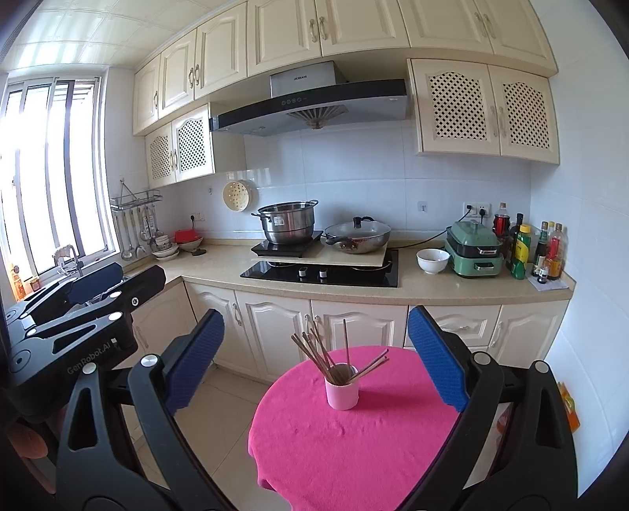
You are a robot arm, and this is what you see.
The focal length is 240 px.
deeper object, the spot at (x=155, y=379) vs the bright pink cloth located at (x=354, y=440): the bright pink cloth located at (x=354, y=440)
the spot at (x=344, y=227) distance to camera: 119.2 cm
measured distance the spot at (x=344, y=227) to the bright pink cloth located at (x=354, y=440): 94.5 cm
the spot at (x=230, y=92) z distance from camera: 107.2 cm
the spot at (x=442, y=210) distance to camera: 122.8 cm
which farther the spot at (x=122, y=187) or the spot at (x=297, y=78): the spot at (x=122, y=187)
